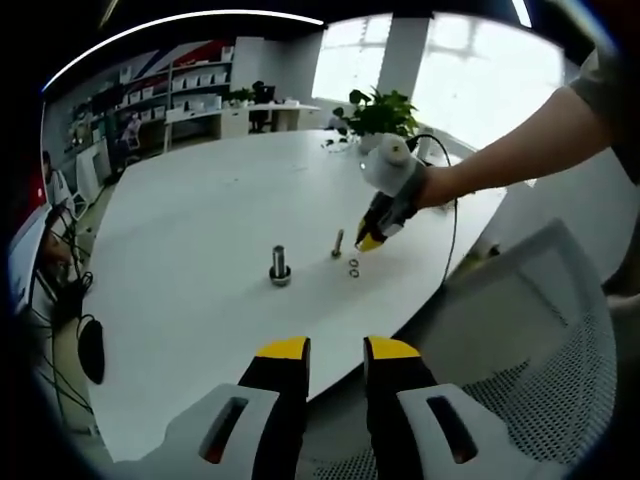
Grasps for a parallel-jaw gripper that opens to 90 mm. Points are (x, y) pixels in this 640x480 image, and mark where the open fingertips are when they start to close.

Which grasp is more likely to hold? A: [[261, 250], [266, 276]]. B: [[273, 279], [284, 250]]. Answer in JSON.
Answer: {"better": "B", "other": "slips"}

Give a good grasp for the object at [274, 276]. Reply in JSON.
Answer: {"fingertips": [[263, 266], [295, 263]]}

